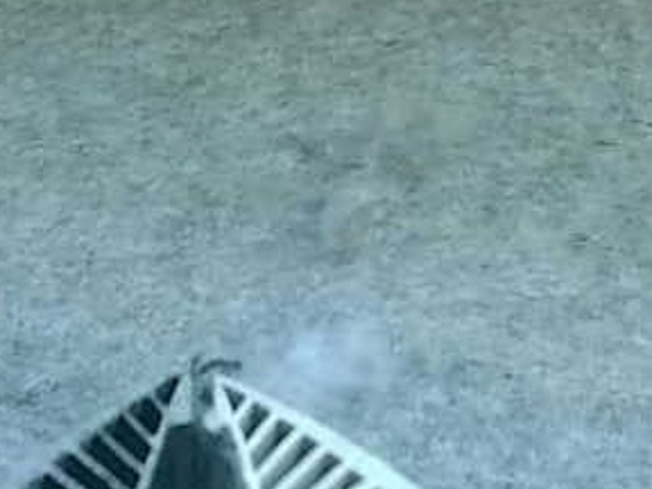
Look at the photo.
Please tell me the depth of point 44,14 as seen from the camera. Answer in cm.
around 37.8 cm
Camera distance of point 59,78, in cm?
around 35.0 cm
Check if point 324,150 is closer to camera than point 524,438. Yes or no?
no
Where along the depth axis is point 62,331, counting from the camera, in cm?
around 26.9 cm
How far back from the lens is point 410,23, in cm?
around 36.9 cm
